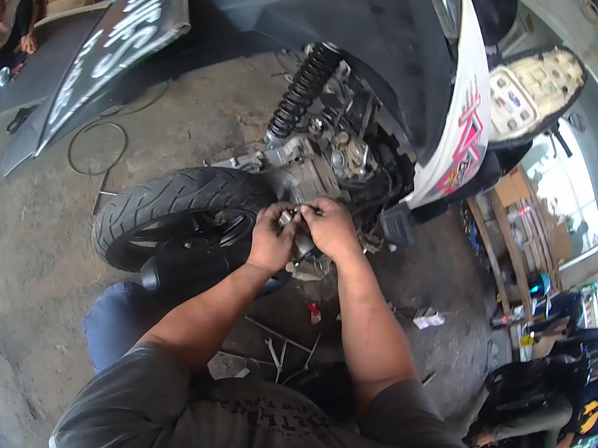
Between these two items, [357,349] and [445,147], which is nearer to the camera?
[445,147]

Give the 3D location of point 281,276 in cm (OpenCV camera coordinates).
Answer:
(-4.3, 12.9, 60.0)

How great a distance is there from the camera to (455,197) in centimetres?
80.8

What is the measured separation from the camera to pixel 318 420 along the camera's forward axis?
26.2 centimetres

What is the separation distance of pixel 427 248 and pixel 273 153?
1.207m

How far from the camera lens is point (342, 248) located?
38.1cm

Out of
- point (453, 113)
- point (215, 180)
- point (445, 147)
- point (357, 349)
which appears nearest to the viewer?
point (453, 113)

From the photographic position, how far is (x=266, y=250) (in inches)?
16.16

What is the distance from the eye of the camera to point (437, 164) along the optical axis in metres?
0.299

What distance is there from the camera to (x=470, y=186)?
0.771m

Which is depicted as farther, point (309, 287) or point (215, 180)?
point (309, 287)

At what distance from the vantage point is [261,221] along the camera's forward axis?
1.410 feet

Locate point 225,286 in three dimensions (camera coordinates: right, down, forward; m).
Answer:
(-0.115, 0.099, 0.366)

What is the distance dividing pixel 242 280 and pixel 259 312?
1.599ft

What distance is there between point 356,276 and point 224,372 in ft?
2.032

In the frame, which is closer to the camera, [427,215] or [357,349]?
[357,349]

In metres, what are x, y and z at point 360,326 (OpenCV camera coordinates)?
(0.093, 0.155, 0.343)

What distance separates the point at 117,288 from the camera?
0.311 metres

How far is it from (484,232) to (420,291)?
0.923m

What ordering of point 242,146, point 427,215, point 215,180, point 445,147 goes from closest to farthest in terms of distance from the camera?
1. point 445,147
2. point 215,180
3. point 427,215
4. point 242,146

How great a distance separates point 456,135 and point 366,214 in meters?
0.347

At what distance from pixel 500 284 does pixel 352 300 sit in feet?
6.214

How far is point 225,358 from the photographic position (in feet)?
2.292
